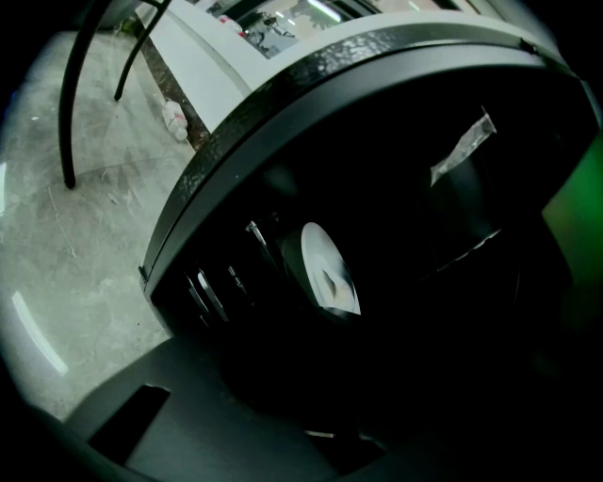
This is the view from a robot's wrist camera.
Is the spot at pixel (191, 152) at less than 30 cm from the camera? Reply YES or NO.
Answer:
NO
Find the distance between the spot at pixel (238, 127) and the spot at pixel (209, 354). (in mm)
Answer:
Taking depth into account, the spot at pixel (238, 127) and the spot at pixel (209, 354) are 279 mm apart.
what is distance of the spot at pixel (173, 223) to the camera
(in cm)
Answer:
The spot at pixel (173, 223) is at a depth of 7 cm.
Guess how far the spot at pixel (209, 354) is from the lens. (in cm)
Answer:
The spot at pixel (209, 354) sits 16 cm from the camera.
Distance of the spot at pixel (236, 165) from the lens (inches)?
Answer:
Looking through the camera, the spot at pixel (236, 165) is about 2 in away.
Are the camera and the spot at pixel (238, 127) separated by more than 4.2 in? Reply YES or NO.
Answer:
NO
